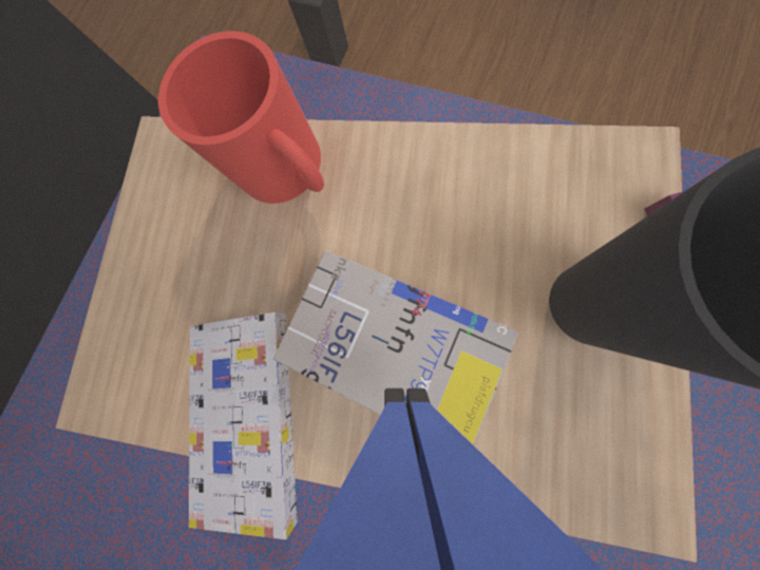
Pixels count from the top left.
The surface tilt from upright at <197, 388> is 78°.
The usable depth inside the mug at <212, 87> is 6.8 cm.
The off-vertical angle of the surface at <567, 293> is 6°.
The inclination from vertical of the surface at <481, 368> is 90°.
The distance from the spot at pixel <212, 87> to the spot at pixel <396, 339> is 20.5 cm.
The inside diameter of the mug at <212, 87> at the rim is 6.4 cm.
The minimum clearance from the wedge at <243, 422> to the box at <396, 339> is 0.6 cm.
